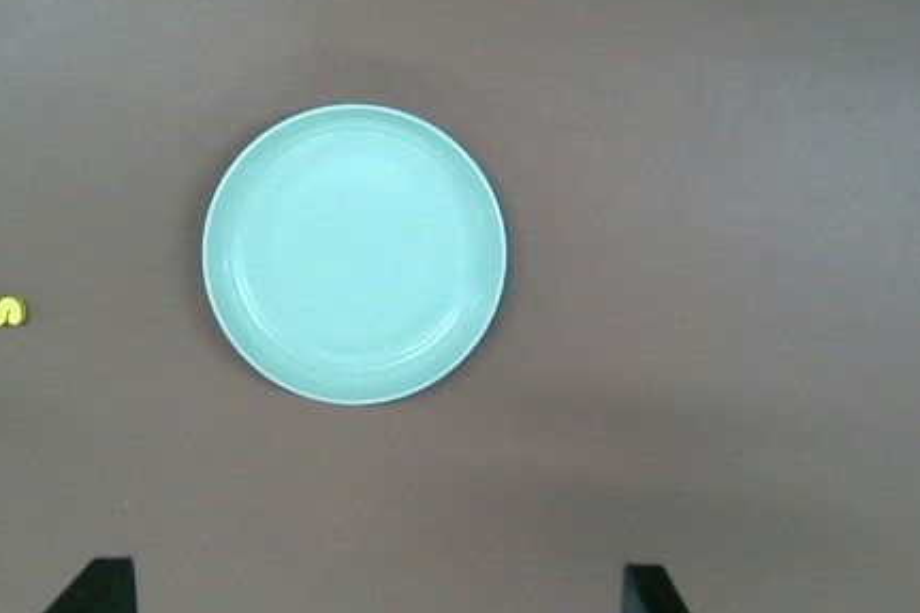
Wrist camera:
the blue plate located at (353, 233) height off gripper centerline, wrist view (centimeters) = up by 4.5
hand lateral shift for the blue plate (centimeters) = left by 4.5
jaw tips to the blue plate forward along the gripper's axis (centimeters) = 40.6
